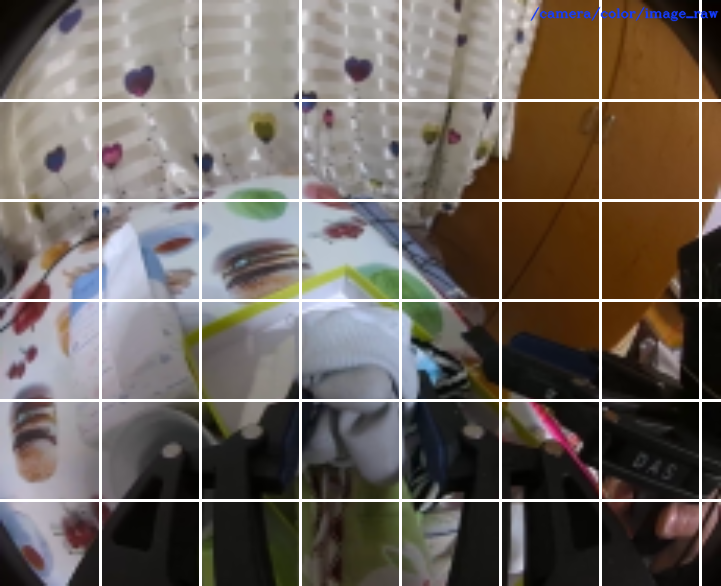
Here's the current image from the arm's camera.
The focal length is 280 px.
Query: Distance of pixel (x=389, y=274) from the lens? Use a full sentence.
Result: Along the camera's viewing axis, pixel (x=389, y=274) is 29.4 cm out.
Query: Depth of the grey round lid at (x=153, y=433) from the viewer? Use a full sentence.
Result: The camera is separated from the grey round lid at (x=153, y=433) by 10.0 cm.
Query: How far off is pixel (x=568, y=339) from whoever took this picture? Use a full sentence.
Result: Seen from the camera, pixel (x=568, y=339) lies at a depth of 69.9 cm.
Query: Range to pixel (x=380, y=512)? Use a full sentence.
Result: Pixel (x=380, y=512) is at a depth of 9.8 cm.
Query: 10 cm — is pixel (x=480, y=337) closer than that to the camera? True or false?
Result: False
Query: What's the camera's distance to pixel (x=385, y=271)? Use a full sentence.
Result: Pixel (x=385, y=271) appears at a camera distance of 29.7 cm.
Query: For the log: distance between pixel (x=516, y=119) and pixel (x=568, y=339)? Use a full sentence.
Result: Measured in 3D, the distance from pixel (x=516, y=119) to pixel (x=568, y=339) is 70.5 cm.
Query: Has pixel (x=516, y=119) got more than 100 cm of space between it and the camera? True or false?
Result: False
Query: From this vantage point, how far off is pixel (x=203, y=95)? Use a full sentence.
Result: In camera coordinates, pixel (x=203, y=95) has a depth of 32.4 cm.
